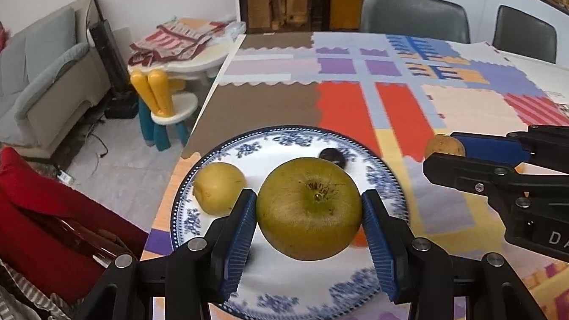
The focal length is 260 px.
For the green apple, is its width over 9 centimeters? Nope.
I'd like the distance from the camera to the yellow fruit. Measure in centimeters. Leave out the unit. 20.3
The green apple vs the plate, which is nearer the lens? green apple
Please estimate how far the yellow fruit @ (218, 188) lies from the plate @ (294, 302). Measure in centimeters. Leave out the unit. 11.0
